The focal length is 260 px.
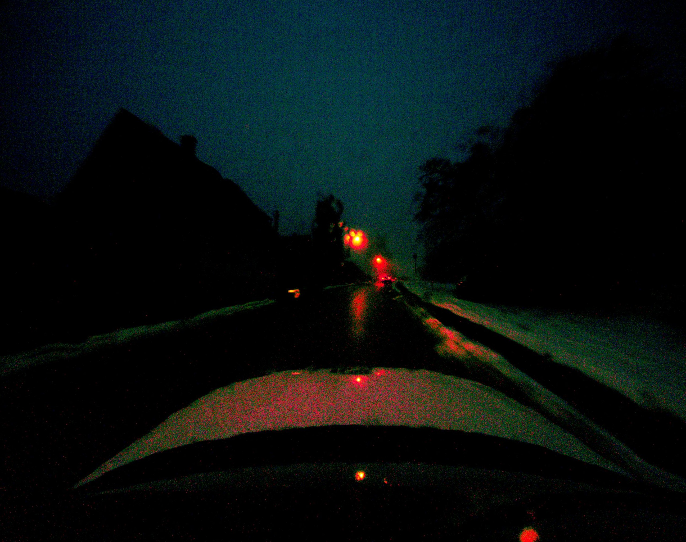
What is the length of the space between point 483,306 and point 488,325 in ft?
9.87

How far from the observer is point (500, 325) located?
586 cm

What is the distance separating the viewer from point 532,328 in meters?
5.46

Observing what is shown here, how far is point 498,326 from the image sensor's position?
5857 mm

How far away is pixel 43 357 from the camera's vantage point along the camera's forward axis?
460cm

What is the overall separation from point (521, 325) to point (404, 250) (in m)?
11.9

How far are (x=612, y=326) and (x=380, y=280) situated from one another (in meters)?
41.1

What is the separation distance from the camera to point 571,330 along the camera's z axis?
520 cm

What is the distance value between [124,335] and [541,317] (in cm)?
1045

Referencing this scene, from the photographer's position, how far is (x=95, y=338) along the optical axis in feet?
18.5

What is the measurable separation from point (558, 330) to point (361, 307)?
7.01 metres

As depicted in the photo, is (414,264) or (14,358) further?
(414,264)

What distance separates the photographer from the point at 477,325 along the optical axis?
21.0ft

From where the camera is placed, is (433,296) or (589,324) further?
(433,296)

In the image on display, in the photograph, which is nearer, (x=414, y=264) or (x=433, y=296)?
(x=433, y=296)

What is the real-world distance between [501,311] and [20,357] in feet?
35.0

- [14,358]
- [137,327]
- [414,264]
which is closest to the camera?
[14,358]

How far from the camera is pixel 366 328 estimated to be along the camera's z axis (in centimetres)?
701

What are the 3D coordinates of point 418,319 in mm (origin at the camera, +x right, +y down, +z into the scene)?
(2095, 1459, 7653)

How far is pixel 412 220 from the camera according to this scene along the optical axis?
13.0m

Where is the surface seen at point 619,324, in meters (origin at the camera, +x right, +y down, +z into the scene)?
(6.50, 1.29, 6.14)

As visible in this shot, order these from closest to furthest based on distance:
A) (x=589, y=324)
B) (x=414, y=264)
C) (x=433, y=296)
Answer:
(x=589, y=324) < (x=433, y=296) < (x=414, y=264)

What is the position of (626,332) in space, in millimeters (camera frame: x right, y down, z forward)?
(5725, 1283, 5278)
